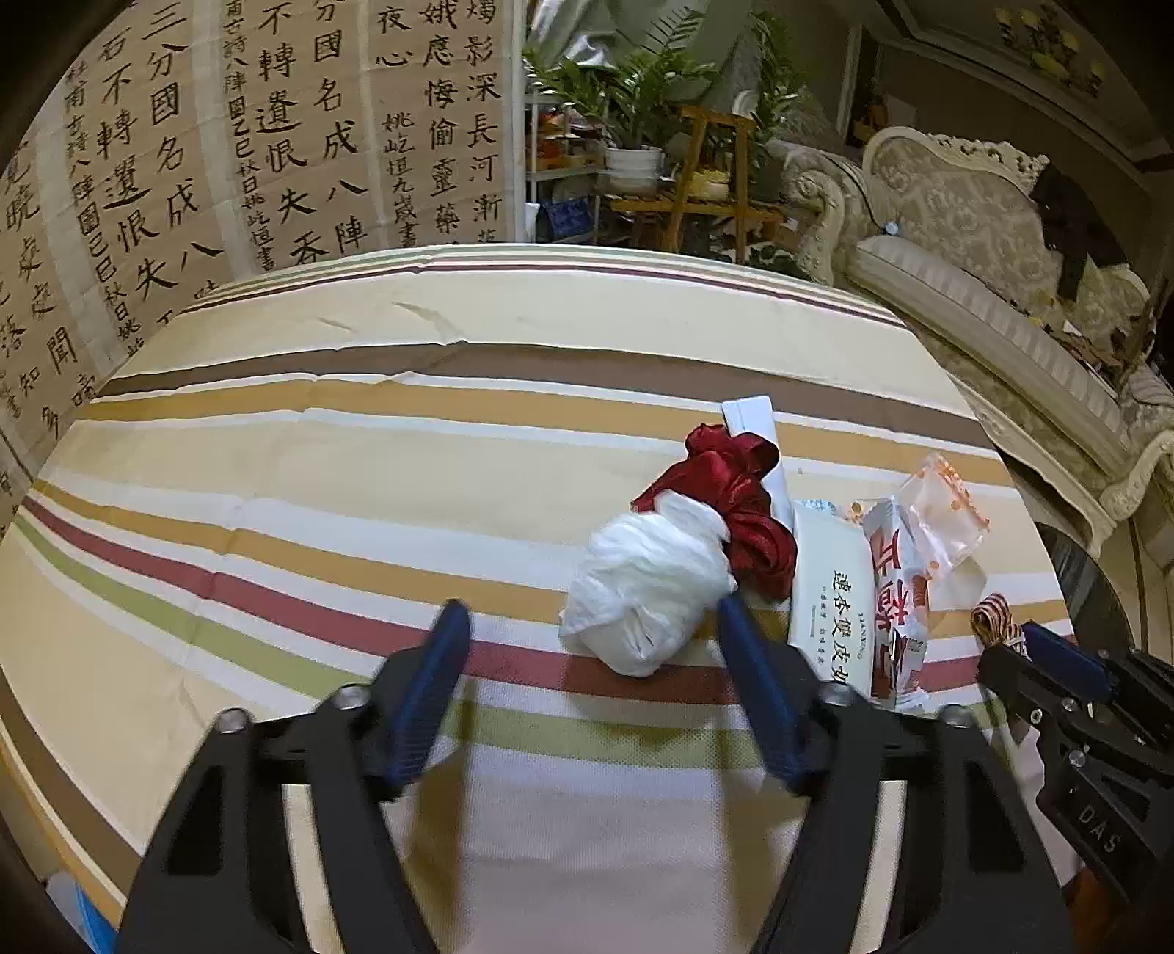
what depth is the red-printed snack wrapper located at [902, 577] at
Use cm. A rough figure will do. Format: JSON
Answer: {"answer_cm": 11}
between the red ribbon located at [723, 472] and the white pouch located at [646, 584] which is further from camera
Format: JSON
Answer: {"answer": "red ribbon"}
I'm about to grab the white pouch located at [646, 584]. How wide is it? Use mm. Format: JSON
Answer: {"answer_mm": 50}
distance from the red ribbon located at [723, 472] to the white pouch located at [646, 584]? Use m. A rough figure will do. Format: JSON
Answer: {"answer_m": 0.05}
